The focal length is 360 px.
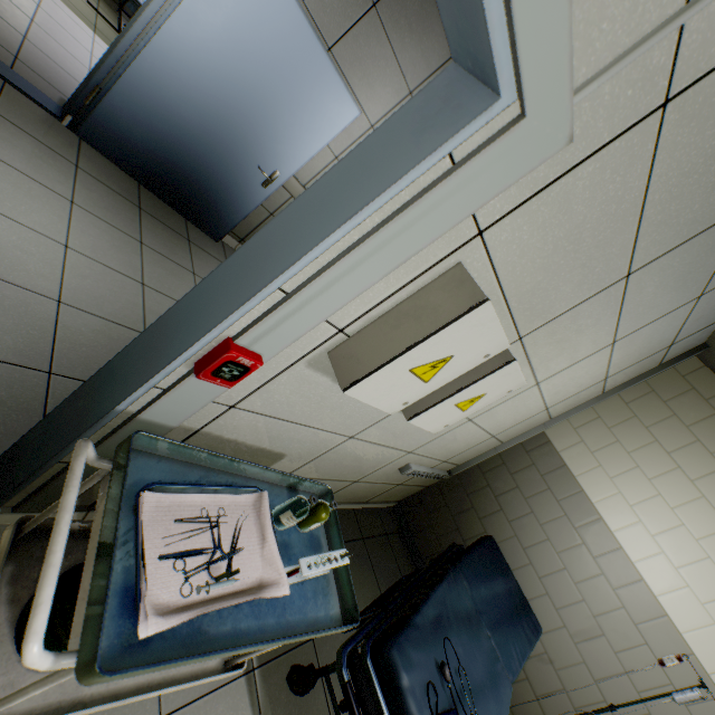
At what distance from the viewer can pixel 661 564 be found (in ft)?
9.52

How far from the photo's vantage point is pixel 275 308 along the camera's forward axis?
0.93 m

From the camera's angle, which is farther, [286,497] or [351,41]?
[351,41]

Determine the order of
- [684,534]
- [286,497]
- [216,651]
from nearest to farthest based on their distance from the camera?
[216,651], [286,497], [684,534]

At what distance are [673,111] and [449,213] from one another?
0.60 m

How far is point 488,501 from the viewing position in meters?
3.67

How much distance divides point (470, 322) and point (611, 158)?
54 cm

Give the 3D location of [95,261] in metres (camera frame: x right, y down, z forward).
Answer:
(-1.77, -0.65, 2.42)

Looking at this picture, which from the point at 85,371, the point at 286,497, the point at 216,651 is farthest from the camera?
the point at 85,371

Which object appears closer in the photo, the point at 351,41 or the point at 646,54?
the point at 646,54

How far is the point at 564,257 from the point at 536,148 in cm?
55

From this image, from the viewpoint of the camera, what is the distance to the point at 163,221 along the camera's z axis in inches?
134

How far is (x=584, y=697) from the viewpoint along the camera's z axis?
288 cm

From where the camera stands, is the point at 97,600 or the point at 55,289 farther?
the point at 55,289

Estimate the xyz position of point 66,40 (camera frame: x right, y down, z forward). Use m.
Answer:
(-3.07, -3.34, 3.77)

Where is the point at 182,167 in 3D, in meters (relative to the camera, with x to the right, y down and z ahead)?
(-1.65, -1.79, 3.37)

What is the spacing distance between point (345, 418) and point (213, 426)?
0.60m

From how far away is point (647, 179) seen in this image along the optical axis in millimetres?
1046

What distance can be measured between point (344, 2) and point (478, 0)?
3.36 meters

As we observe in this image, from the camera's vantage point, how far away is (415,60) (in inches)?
136

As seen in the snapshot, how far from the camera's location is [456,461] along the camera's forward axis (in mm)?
3439

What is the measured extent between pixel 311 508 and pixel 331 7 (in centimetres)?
381

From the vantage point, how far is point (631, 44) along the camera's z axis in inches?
27.6
